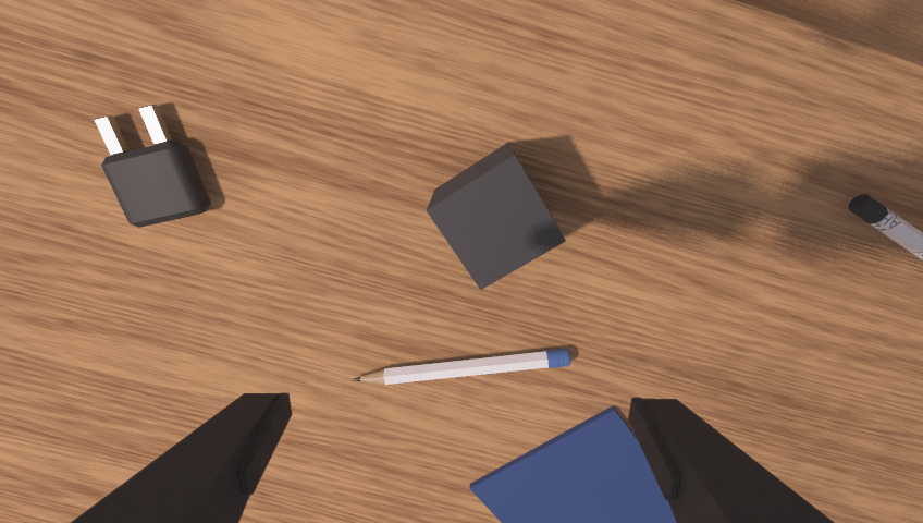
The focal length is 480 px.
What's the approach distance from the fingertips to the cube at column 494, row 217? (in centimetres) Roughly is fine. 10
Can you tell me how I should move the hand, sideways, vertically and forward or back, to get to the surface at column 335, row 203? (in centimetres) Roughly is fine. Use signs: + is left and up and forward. (+6, +1, +14)
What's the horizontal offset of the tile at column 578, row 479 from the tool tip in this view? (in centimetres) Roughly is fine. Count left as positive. -7
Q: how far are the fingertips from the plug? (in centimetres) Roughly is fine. 19
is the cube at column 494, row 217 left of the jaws Nope
